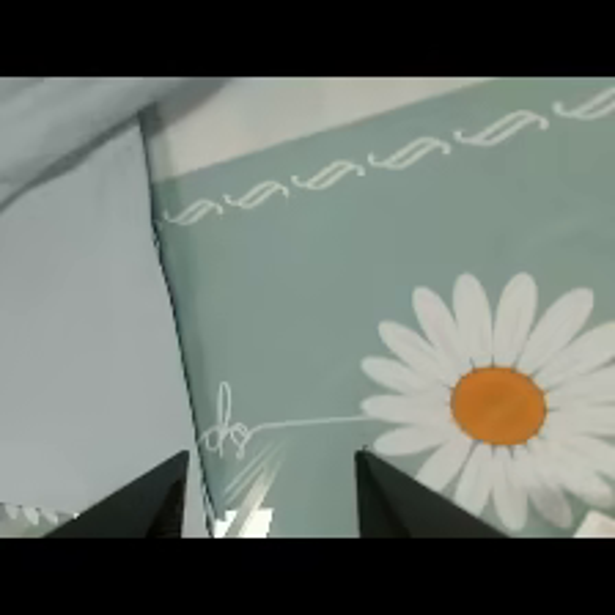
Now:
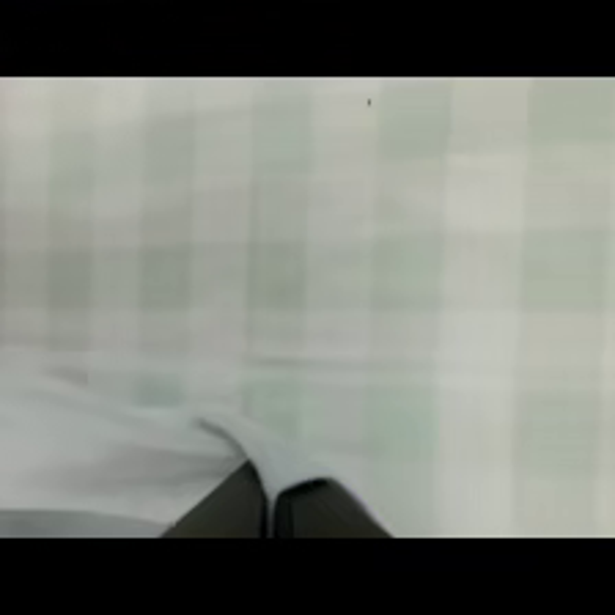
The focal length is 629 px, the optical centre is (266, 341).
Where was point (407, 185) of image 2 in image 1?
out of view
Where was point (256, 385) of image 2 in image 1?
out of view
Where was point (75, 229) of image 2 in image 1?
out of view
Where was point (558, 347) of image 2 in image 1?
out of view
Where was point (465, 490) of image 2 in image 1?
out of view
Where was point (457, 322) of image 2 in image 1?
out of view
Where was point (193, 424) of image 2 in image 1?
out of view
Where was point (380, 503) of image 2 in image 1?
out of view
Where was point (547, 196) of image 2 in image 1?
out of view
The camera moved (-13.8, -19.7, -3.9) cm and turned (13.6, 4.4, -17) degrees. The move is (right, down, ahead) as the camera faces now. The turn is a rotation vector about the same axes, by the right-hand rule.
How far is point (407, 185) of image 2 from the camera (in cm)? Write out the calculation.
Same point in image 1: out of view, so can't triangulate
Estimated depth ≈ 34.2 cm
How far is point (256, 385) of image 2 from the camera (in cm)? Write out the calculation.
Same point in image 1: out of view, so can't triangulate
Estimated depth ≈ 37.9 cm
